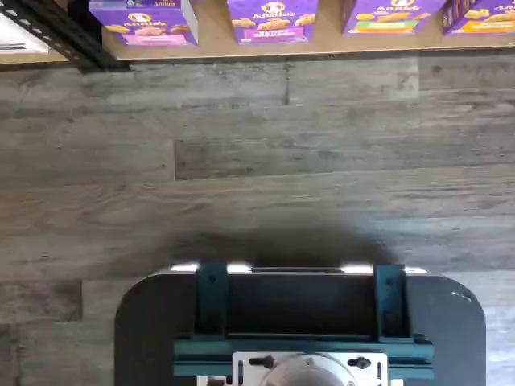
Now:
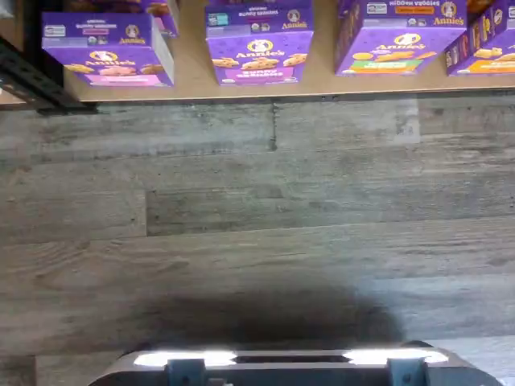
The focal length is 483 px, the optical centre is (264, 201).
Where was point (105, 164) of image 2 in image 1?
[139, 116]
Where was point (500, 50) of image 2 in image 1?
[487, 11]
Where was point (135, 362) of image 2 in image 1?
[171, 269]
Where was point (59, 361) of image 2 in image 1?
[102, 285]
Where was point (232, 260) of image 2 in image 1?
[249, 202]
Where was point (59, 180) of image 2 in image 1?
[99, 130]
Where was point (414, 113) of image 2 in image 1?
[414, 71]
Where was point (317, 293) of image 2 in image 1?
[323, 231]
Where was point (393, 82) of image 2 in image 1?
[394, 41]
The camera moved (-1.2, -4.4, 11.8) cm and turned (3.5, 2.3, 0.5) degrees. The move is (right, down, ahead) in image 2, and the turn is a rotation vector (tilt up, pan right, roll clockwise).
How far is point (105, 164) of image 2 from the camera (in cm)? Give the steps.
Same point in image 1: (139, 116)
Lens distortion: small
Corrected for the turn = (139, 116) rotated by (-3.5, -2.3, -0.5) degrees = (119, 147)
Parallax in y = 147 - 164 = -17 px
Pixels from centre = 147 - 201 = -54 px
Depth = (focal length · move down - pixels from centre · move ahead) / parallax = (483 · (-4.4) - (-54) · 11.8) / (-17) = (-2125.2 - (-637.2)) / (-17) = -1488 / (-17) = 87.5 cm
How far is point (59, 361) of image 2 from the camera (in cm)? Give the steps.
Same point in image 1: (102, 285)
Lens distortion: small
Corrected for the turn = (102, 285) rotated by (-3.5, -2.3, -0.5) degrees = (79, 319)
Parallax in y = 319 - 361 = -42 px
Pixels from centre = 319 - 201 = 118 px
Depth = (focal length · move down - pixels from centre · move ahead) / parallax = (483 · (-4.4) - 118 · 11.8) / (-42) = (-2125.2 - 1392.4) / (-42) = -3517.6 / (-42) = 83.8 cm
